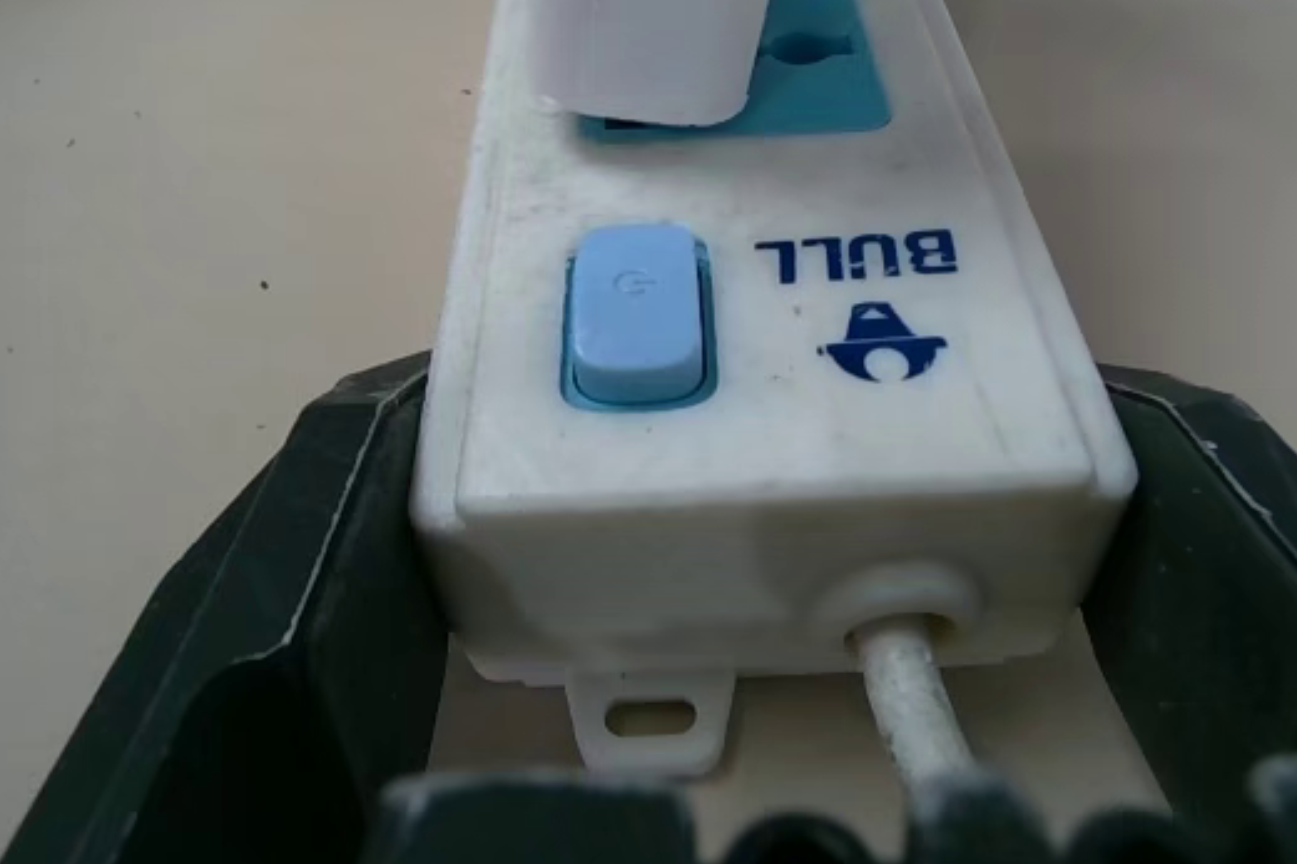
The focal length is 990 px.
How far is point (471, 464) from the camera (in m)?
0.073
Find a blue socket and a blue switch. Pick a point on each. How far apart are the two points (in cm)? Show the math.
Blue socket: at (810, 58), depth ~ 11.3 cm
Blue switch: at (636, 317), depth ~ 7.9 cm
Difference in the image plane ~ 3.5 cm
Depth difference = 11.3 - 7.9 = 3.4 cm
Straight-line distance = sqrt(difference in the image plane**2 + depth difference**2) = sqrt(3.5**2 + 3.4**2) = 4.9 cm
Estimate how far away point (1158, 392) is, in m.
0.078
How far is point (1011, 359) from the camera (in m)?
0.079
